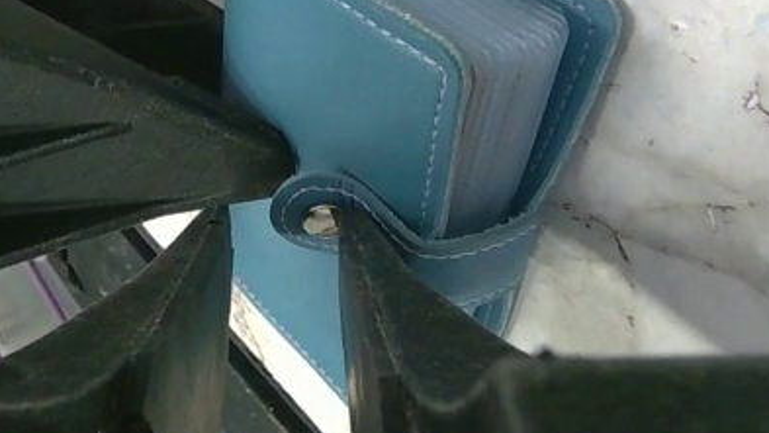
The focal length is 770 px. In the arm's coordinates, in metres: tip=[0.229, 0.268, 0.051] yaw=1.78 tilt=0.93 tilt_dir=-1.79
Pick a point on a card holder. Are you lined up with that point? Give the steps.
Card holder: pixel (362, 79)
Going straight down, the gripper lands at: (428, 151)
Offset right in the image ≈ 0.012 m, after correcting for the viewing angle (in raw pixels, the point is left of the landing spot)
Offset up in the image ≈ 0.033 m
Image right, in the arm's axes = (cos(yaw), sin(yaw)) = (cos(1.78), sin(1.78)) = (-0.208, 0.978)
Image up, in the arm's axes = (-sin(yaw), cos(yaw)) = (-0.978, -0.208)
Move = offset right · image right + offset up · image up = 0.012 · (-0.208, 0.978) + 0.033 · (-0.978, -0.208) = (-0.035, 0.005) m
Goal = tip + move = (0.229, 0.268) + (-0.035, 0.005) = (0.194, 0.273) m
Length of the move = √((-0.035)² + 0.005²) = 0.035 m
Lined up (within 0.02 m)? 0.035 ≥ 0.02, so no
